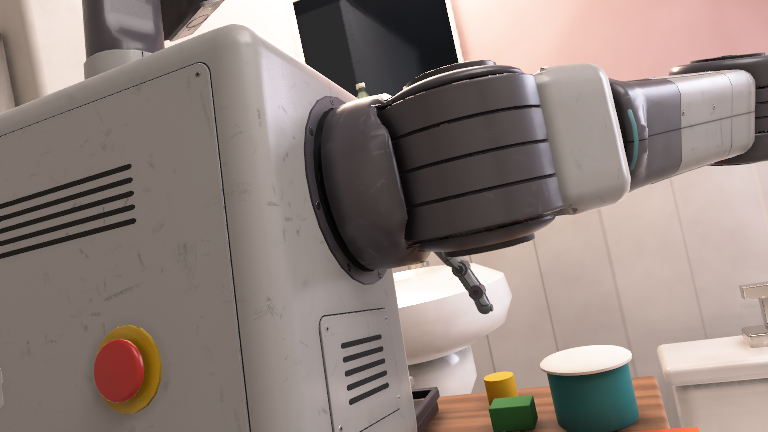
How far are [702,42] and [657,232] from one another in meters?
0.659

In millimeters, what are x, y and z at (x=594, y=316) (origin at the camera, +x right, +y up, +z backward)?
(771, -368, -2126)

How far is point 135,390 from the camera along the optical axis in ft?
1.006

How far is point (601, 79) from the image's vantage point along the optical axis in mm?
372

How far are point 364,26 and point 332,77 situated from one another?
0.245 meters

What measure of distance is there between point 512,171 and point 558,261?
1934mm

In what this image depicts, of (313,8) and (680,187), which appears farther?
(313,8)

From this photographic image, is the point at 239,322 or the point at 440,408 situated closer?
the point at 239,322

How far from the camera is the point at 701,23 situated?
1.959 m

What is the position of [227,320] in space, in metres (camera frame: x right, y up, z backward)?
(-0.080, -0.054, -0.298)

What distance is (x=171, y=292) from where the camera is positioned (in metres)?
0.314

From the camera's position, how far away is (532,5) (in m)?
2.150

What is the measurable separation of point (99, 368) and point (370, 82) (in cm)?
215.6

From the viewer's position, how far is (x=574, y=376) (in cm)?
86.8

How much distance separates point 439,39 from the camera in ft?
7.431

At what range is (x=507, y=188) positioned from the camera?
0.325 metres

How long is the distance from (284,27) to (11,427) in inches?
75.86

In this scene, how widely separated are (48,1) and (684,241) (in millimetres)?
1978

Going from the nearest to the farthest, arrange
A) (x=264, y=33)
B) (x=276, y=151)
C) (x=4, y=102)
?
(x=276, y=151) → (x=4, y=102) → (x=264, y=33)

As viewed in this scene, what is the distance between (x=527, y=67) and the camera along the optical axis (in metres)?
2.167

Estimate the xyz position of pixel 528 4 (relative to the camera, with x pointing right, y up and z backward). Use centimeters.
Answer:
(53.6, 78.5, -215.5)

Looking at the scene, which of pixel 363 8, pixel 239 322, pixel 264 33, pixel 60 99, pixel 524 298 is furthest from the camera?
pixel 363 8

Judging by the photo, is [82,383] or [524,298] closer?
[82,383]
